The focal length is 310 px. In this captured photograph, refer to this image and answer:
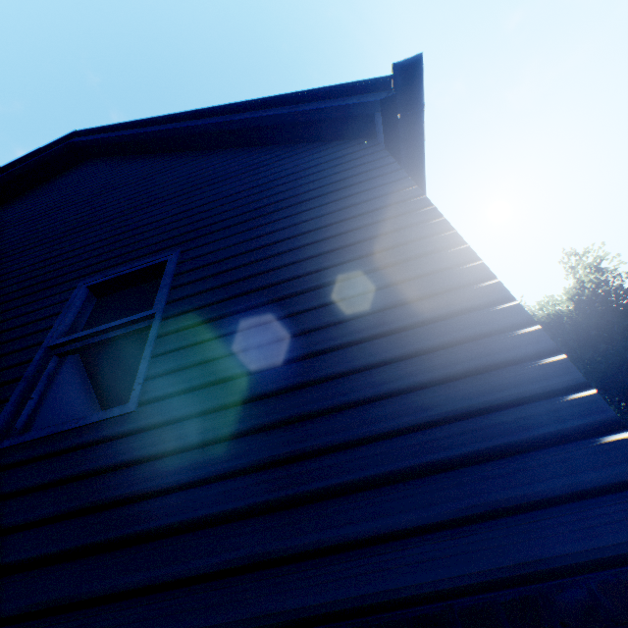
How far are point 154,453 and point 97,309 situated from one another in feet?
26.0

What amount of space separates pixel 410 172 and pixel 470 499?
314cm

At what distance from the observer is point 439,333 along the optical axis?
154 centimetres

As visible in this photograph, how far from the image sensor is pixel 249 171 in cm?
366

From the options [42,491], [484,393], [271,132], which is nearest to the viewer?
[484,393]

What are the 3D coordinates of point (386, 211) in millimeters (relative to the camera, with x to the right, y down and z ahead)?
(542, -770, 2359)

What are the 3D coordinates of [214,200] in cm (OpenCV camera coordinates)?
(-107, -122, 338)

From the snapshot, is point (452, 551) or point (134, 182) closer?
point (452, 551)

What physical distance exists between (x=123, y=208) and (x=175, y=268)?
6.89 feet

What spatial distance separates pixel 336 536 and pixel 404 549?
23 centimetres

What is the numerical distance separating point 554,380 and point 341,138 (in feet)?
10.5

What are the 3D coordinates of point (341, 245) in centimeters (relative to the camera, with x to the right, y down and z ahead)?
(20, -48, 223)

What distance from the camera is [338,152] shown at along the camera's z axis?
3322mm

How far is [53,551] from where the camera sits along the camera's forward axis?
4.43ft

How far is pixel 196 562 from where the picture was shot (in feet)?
3.86

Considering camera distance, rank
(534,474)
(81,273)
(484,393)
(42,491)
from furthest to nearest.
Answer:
(81,273) > (42,491) > (484,393) > (534,474)

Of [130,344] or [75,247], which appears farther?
[130,344]

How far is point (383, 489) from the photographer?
3.84 feet

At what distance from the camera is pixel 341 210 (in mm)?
2539

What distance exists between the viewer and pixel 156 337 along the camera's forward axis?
212 centimetres

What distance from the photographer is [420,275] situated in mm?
1833

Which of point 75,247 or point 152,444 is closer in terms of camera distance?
point 152,444

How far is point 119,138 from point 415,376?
6.26 m
